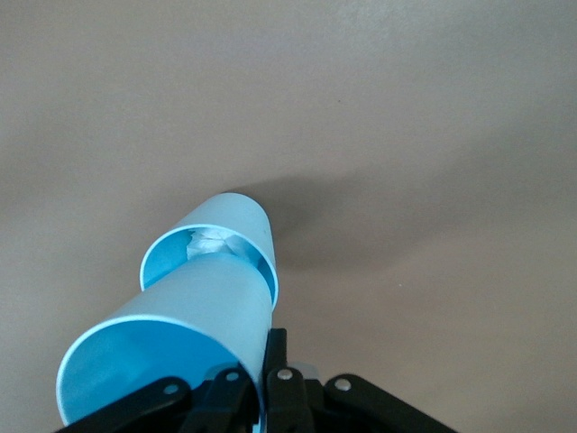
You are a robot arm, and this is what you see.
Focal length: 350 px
Query: Could you estimate how far the point at (x=77, y=105) is from the camera?
Result: The camera is 23.6 cm from the point at (x=77, y=105).
Query: Which one's nearer, the point at (x=436, y=410) or the point at (x=491, y=285)?
Result: The nearer one is the point at (x=491, y=285).
Query: I'd like the distance from the camera to the point at (x=131, y=103).
Result: 23.4 cm or so.
Query: what's the real distance the point at (x=436, y=410) to the point at (x=124, y=163)
Result: Roughly 33.2 cm in a straight line.
Query: Which is the far one, the point at (x=93, y=376) or the point at (x=124, y=163)?
Result: It would be the point at (x=124, y=163).
Query: Depth to the point at (x=119, y=66), please.
Result: I'd estimate 22.6 cm.
Query: Work out how far the point at (x=131, y=103) is from the point at (x=119, y=66).
Result: 2.4 cm or so.
